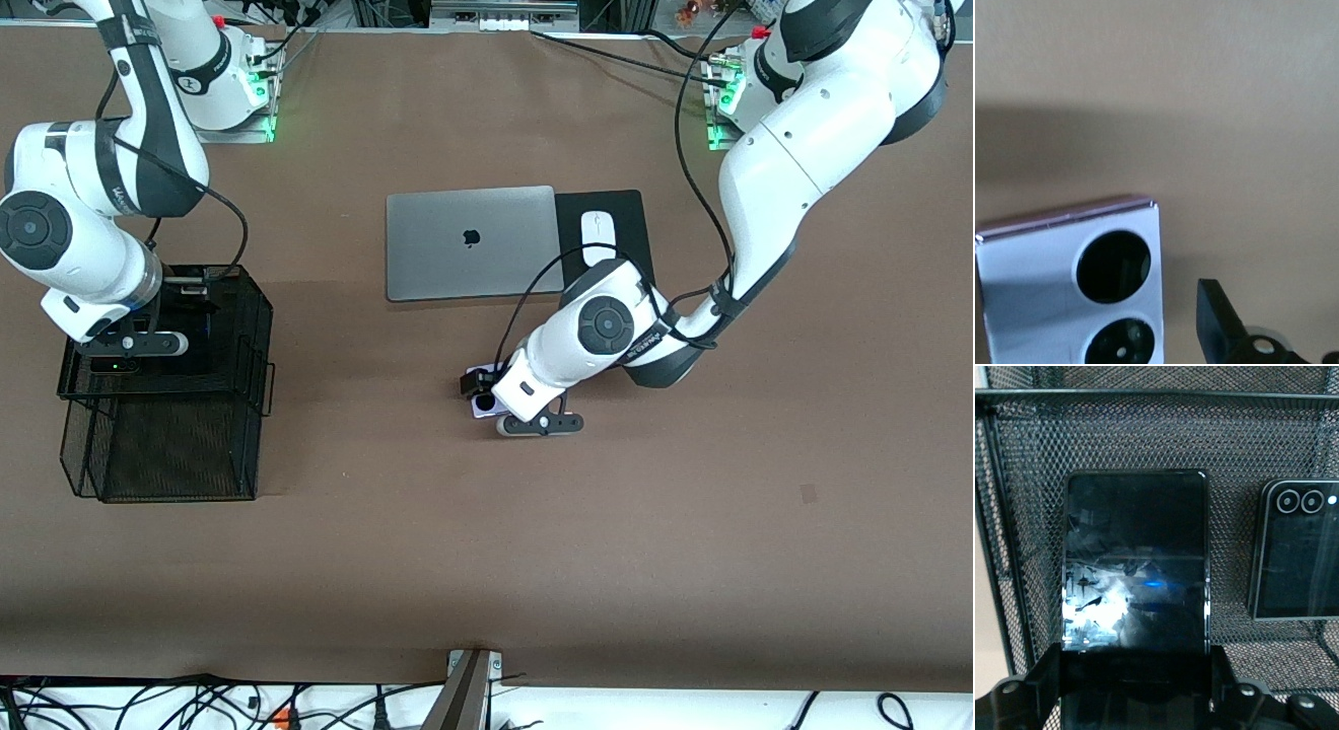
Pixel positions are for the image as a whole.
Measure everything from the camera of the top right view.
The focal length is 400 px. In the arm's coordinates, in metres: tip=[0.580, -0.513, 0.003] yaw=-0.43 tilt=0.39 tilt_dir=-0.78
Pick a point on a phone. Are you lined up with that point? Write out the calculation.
Phone: at (1032, 287)
Spot straight below the gripper: (1080, 287)
Offset right in the image ≈ -0.021 m
Offset up in the image ≈ 0.009 m
Image right, in the arm's axes = (cos(yaw), sin(yaw)) = (cos(-0.43), sin(-0.43)) = (0.909, -0.417)
Image up, in the arm's axes = (-sin(yaw), cos(yaw)) = (0.417, 0.909)
Move = offset right * image right + offset up * image up = -0.021 * (0.909, -0.417) + 0.009 * (0.417, 0.909) = (-0.015, 0.017) m
Goal = tip + move = (0.580, -0.513) + (-0.015, 0.017) = (0.565, -0.496) m
Length of the move = sqrt((-0.015)^2 + 0.017^2) = 0.023 m
Lined up (within 0.02 m)? 0.023 >= 0.02, so no
